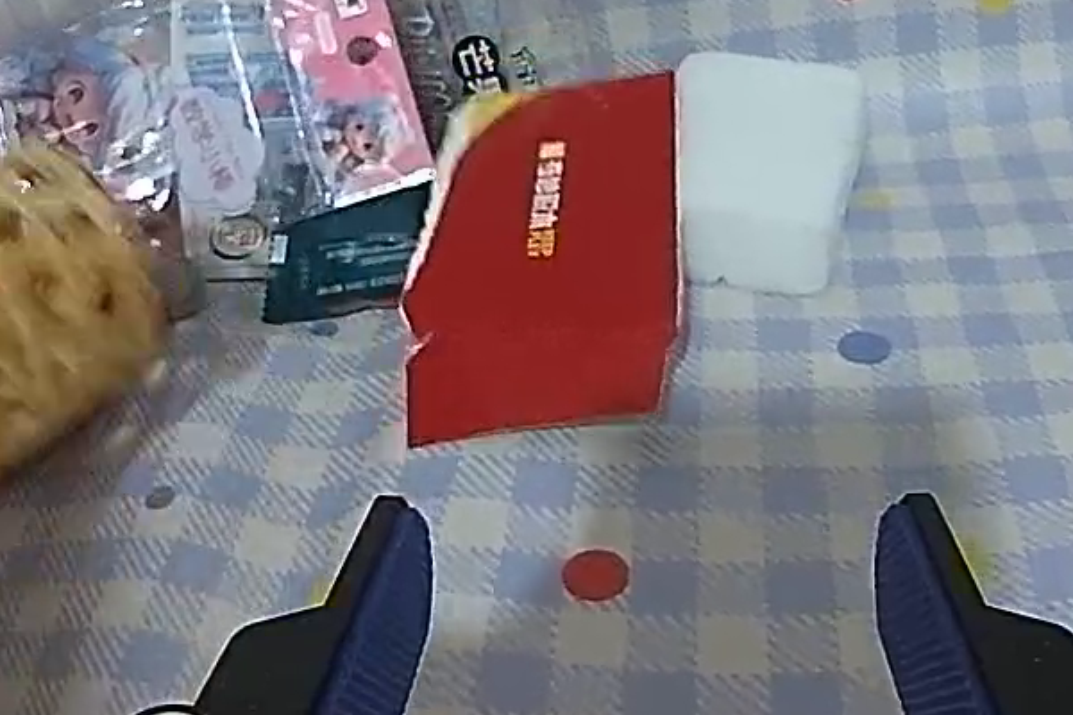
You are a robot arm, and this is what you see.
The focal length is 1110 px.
Does the left half of the photo contain less or more of the white foam block at pixel (771,136) than the right half?
a: less
b: more
a
A puck slides from the white foam block at pixel (771,136) horizontally toward the left border of the image. Will it go over the image's central vertical line?
a: no
b: yes
b
